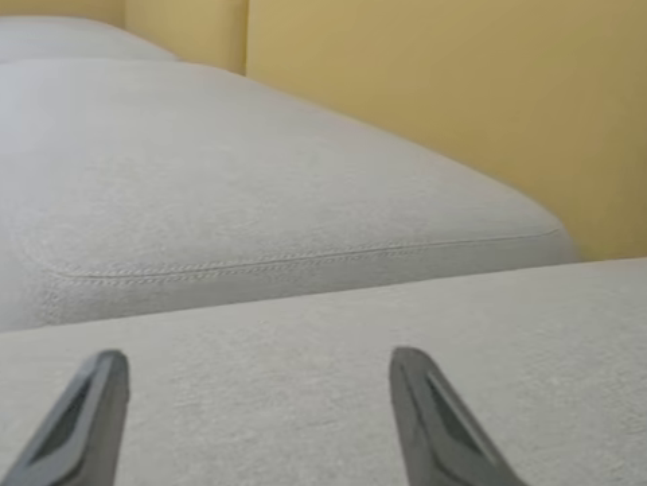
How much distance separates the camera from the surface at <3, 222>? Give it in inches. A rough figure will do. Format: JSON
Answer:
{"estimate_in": 22}
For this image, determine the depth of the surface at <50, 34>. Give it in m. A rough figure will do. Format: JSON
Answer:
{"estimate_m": 1.80}
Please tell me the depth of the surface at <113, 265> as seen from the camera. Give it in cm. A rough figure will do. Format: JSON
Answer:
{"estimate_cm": 48}
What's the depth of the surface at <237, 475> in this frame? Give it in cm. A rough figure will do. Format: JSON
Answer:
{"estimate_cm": 21}
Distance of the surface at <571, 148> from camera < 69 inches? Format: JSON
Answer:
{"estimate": true}
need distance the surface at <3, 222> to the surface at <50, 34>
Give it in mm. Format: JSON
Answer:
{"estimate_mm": 1431}
